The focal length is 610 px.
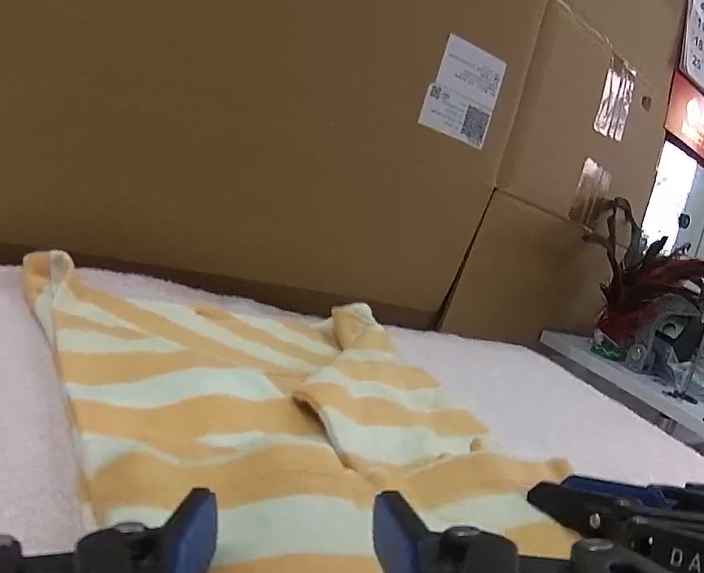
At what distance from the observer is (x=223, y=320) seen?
1.308 ft

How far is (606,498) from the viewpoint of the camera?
21.2cm

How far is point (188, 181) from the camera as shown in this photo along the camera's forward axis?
0.447 meters

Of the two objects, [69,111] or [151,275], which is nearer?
[69,111]

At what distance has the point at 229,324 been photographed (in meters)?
0.398

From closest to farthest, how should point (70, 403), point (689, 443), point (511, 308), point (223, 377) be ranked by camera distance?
point (70, 403), point (223, 377), point (689, 443), point (511, 308)

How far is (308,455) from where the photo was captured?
0.205 metres

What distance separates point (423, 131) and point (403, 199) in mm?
63

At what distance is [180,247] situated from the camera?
46.4cm

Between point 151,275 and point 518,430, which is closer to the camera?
point 518,430

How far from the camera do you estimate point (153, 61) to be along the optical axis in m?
0.404

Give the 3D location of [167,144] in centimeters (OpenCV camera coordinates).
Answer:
(-13.4, -10.8, 42.9)

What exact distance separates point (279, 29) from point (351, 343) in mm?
242

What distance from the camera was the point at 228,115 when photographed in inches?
17.39

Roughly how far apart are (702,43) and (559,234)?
0.418 meters

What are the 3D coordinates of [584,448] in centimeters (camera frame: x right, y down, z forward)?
(16.2, 10.6, 38.6)

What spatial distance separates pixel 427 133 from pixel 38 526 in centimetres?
44.8

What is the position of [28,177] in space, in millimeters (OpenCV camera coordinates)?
(-230, -84, 390)

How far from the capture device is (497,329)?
2.185 feet

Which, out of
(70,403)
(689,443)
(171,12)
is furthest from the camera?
(689,443)

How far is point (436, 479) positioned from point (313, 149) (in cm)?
31.6

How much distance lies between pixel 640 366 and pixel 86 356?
1.993ft

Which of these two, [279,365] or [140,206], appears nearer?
[279,365]
